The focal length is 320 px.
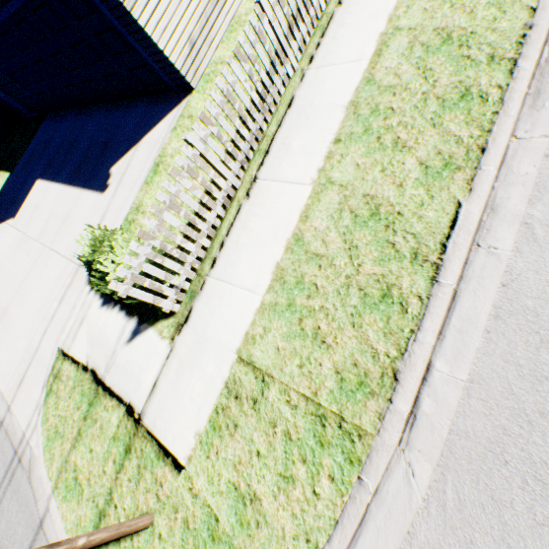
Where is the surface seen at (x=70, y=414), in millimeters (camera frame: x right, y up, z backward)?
(-3598, -2464, -5446)

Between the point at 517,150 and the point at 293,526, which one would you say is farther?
the point at 517,150

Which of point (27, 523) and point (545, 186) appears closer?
point (545, 186)

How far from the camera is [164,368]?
4753mm

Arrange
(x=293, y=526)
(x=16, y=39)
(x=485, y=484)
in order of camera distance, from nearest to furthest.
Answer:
(x=485, y=484) → (x=293, y=526) → (x=16, y=39)

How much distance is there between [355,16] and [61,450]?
893 centimetres

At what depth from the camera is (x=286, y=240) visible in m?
4.48

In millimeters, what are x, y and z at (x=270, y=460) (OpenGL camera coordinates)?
(-47, -2064, -3485)

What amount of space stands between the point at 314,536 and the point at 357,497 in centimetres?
58

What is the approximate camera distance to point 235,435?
12.5ft

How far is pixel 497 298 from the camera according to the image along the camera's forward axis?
3106 mm

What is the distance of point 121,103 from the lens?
31.4ft

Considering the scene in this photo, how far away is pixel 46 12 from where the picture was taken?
23.6 ft

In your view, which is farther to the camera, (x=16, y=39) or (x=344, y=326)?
(x=16, y=39)

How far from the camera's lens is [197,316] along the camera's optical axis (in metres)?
4.79

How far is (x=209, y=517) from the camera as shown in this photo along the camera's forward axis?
3.59 meters

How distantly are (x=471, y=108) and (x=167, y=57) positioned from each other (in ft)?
20.6

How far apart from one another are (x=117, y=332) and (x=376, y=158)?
5.10 metres

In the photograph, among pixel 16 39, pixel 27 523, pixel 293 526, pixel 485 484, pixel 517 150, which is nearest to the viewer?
pixel 485 484

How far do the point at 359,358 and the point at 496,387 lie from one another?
3.96 feet

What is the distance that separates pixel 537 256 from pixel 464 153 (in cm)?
139

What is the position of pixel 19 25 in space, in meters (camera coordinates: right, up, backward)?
(-6.72, 6.55, -8.14)

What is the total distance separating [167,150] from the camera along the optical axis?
23.7ft
